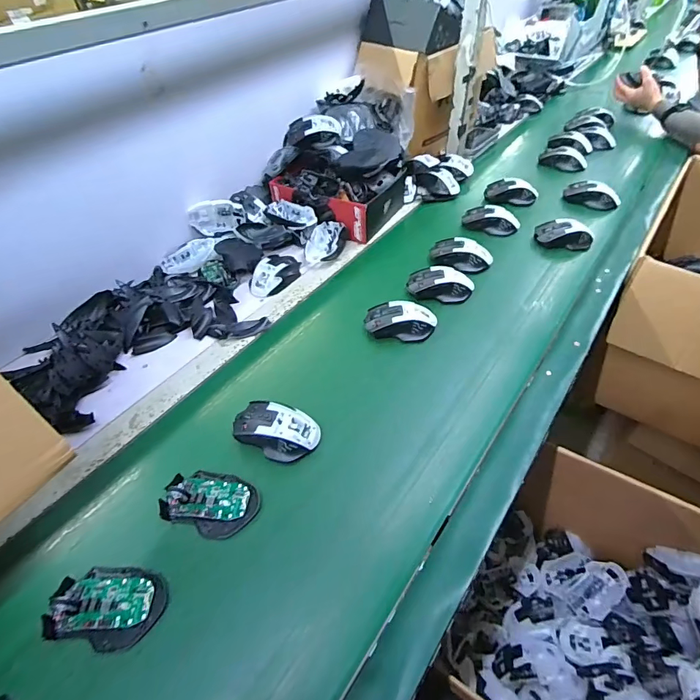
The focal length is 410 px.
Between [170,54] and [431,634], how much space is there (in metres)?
1.105

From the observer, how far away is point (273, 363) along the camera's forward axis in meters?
0.668

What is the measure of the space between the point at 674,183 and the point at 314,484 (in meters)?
0.990

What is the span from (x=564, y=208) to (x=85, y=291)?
3.469ft

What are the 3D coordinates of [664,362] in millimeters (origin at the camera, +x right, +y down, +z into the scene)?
(584, 22, 767)

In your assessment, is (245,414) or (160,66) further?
(160,66)

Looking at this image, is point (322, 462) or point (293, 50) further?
point (293, 50)

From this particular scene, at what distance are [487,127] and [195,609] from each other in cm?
134.0

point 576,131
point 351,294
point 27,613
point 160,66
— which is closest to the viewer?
point 27,613

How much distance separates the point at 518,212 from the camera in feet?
3.005

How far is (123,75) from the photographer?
832 millimetres

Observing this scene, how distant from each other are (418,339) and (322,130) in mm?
531

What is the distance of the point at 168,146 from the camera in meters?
0.920

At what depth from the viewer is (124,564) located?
46.4cm

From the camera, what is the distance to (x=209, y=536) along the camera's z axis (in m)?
0.477

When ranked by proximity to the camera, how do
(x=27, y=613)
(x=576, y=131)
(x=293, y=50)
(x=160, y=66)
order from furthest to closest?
(x=576, y=131) > (x=293, y=50) > (x=160, y=66) > (x=27, y=613)

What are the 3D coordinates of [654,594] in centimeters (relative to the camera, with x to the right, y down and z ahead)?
(51.7, 41.4, 70.0)

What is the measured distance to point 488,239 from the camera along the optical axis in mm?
882

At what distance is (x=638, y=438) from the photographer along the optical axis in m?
1.098

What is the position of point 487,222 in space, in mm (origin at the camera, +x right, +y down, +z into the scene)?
(290, -268, 873)

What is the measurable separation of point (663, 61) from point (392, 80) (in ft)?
4.408

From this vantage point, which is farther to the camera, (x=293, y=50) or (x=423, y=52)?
(x=293, y=50)

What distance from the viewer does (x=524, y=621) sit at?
0.740m
